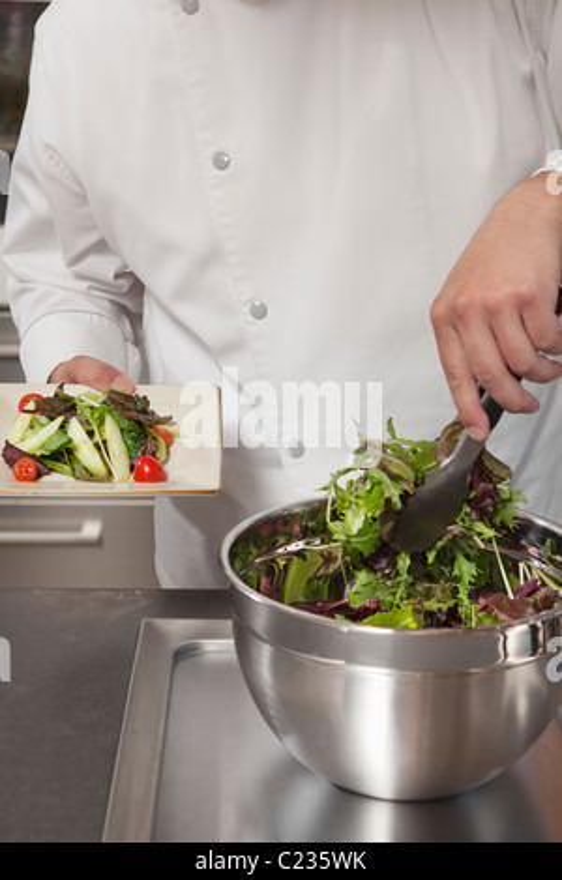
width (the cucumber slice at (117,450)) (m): 0.02
